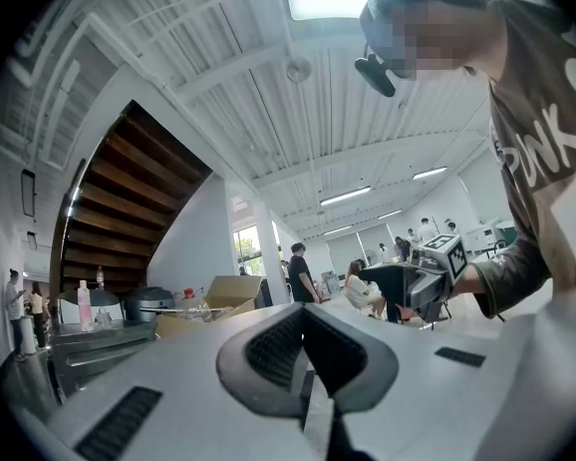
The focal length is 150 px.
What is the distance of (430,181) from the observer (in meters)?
3.341

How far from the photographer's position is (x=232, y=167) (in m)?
1.787

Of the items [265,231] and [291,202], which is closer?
[265,231]

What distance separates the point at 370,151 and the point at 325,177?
98.0cm

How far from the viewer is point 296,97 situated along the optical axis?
4.252ft

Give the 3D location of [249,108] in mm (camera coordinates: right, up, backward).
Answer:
(-425, 1287, -1321)

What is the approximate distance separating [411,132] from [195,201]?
3.724m

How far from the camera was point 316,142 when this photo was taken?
1985 millimetres

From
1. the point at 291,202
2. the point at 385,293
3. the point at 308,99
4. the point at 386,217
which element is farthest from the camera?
the point at 386,217

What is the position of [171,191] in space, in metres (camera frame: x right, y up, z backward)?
(-1.497, 0.500, -1.663)

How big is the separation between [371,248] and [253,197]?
3943 mm

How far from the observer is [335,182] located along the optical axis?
10.091ft

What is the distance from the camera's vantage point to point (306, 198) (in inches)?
139.01

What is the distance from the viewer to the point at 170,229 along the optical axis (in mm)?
1905

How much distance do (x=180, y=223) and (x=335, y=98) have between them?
253.0cm

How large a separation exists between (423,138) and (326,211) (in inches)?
106.37

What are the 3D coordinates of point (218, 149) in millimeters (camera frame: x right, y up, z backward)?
(-767, 884, -1468)

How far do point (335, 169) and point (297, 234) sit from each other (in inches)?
97.94

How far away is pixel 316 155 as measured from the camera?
225.9 cm

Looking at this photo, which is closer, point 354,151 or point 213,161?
point 213,161

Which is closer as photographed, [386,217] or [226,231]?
[226,231]

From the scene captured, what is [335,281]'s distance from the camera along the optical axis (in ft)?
16.751

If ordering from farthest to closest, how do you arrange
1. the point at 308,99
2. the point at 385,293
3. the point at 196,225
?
the point at 196,225 > the point at 308,99 > the point at 385,293
